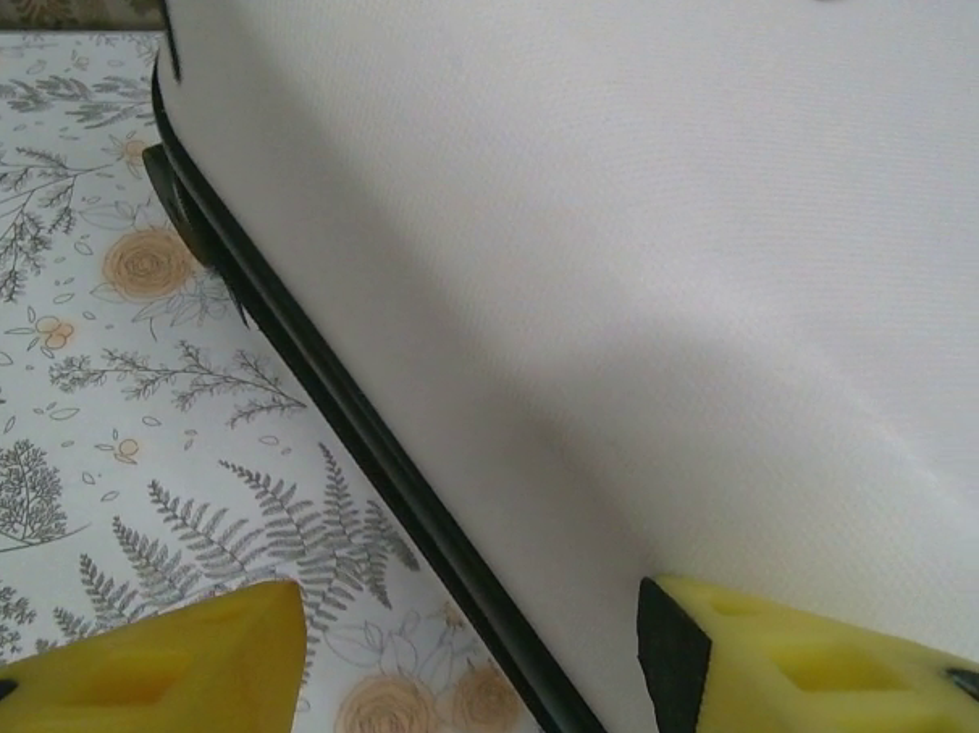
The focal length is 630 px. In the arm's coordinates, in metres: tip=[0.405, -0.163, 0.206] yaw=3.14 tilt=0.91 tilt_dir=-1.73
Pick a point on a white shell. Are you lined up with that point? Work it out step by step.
White shell: at (624, 265)
Spot straight below the gripper: (389, 652)
Offset right in the picture ~ 0.013 m
Offset up in the picture ~ 0.040 m
Picture right, in the arm's axes = (cos(yaw), sin(yaw)) = (cos(3.14), sin(3.14)) = (-1.000, 0.002)
Picture up, in the arm's axes = (-sin(yaw), cos(yaw)) = (-0.002, -1.000)
Move = offset right * picture right + offset up * picture up = 0.013 * (-1.000, 0.002) + 0.040 * (-0.002, -1.000) = (-0.013, -0.040) m
Goal = tip + move = (0.405, -0.163) + (-0.013, -0.040) = (0.392, -0.203) m
Length of the move = sqrt((-0.013)**2 + (-0.040)**2) = 0.042 m
Lined up (within 0.02 m)? 0.042 >= 0.02, so no
